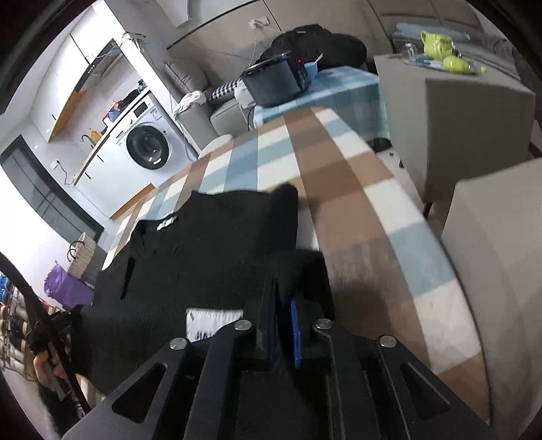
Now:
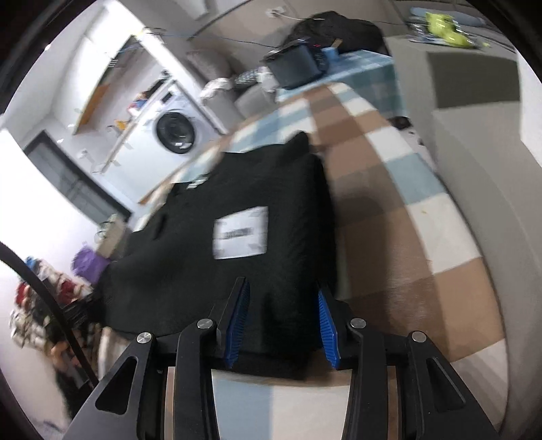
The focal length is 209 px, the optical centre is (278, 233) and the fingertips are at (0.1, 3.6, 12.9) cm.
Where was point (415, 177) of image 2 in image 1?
[424, 260]
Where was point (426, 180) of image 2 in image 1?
[436, 264]
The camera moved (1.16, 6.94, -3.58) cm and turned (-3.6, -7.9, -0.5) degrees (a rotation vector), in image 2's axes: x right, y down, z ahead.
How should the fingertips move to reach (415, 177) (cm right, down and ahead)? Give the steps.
Match in image 1: (424, 260)
Lens distortion: too large to triangulate
Depth ~ 16.7 cm
Right of the camera ~ 13.5 cm
Down from the camera ~ -5.5 cm
Offset = (right, down, depth) - fingertips = (13.5, -5.5, 16.7) - (0.1, 3.6, 12.9) = (13.4, -9.1, 3.8) cm
Between the fingers? no
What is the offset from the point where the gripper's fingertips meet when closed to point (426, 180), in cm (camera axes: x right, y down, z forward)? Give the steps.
Match in image 1: (436, 264)
Lens distortion: too large to triangulate
Depth ~ 15.8 cm
Right of the camera ~ 14.3 cm
Down from the camera ~ -5.1 cm
Offset = (right, down, depth) - fingertips = (14.3, -5.1, 15.8) - (0.1, 3.6, 12.9) = (14.2, -8.7, 2.9) cm
Between the fingers? no
